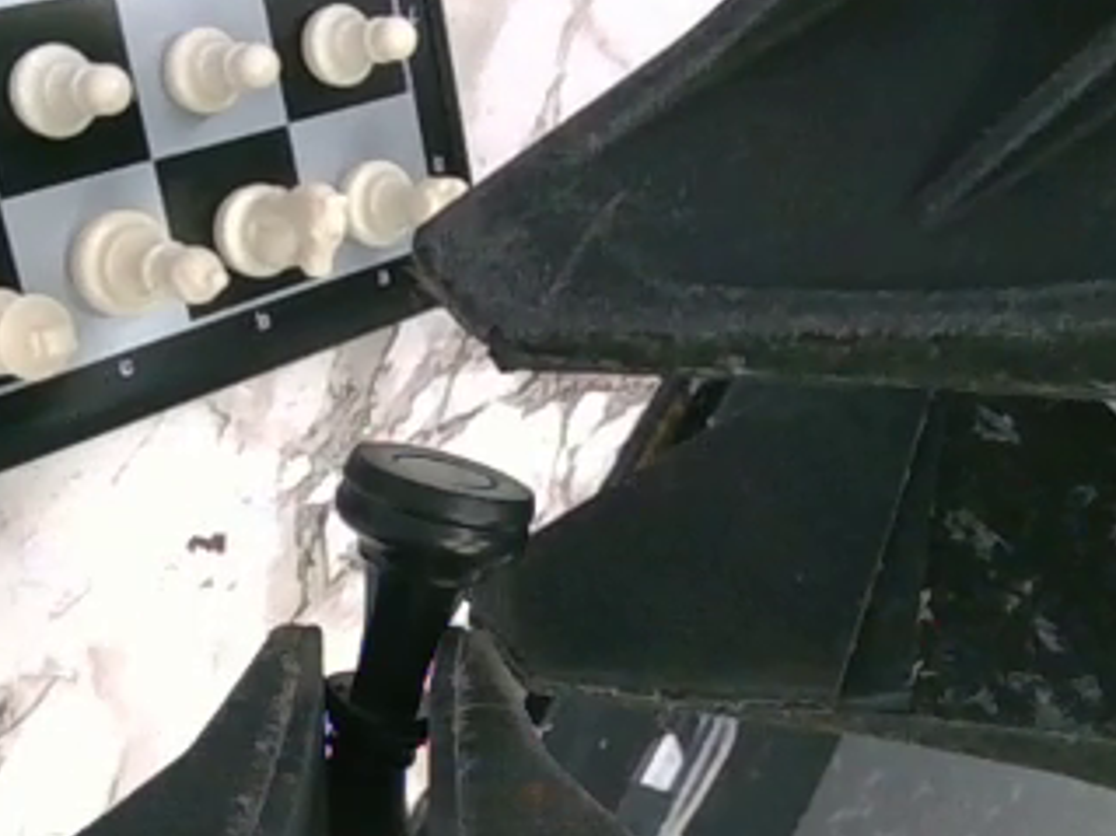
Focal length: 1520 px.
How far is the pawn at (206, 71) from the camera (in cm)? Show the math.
True size ≈ 2.2 cm
Edges: (166, 71), (278, 71)
Size in the image = 278 − 166 = 112 px
Depth = focal length × true size ÷ size in the image = 1520 × 2.2 ÷ 112 = 29.9 cm
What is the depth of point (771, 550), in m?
0.167
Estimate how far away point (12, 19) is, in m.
0.262
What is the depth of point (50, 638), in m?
0.303
